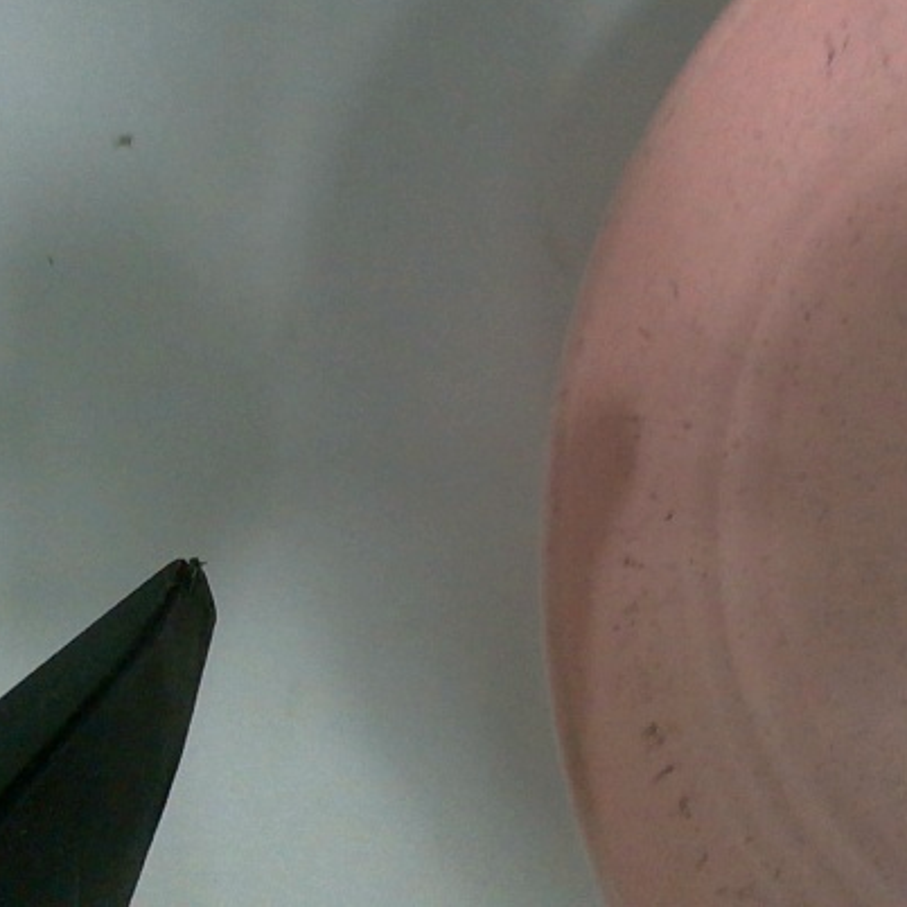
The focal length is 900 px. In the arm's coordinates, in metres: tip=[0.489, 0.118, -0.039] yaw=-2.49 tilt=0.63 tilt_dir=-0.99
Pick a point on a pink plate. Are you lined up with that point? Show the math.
Pink plate: at (887, 337)
Going straight down, the gripper lands at: (513, 539)
Error right in the image ≈ 0.060 m
Error up in the image ≈ 0.034 m
Image right, in the arm's axes = (cos(yaw), sin(yaw)) = (cos(-2.49), sin(-2.49)) = (-0.795, -0.606)
Image up, in the arm's axes = (-sin(yaw), cos(yaw)) = (0.606, -0.795)
Move = error right × image right + error up × image up = 0.060 × (-0.795, -0.606) + 0.034 × (0.606, -0.795) = (-0.027, -0.063) m
Target = tip + move = (0.489, 0.118) + (-0.027, -0.063) = (0.462, 0.055) m
Distance to move = √((-0.027)² + (-0.063)²) = 0.069 m
Lined up (within 0.02 m)? 0.069 ≥ 0.02, so no
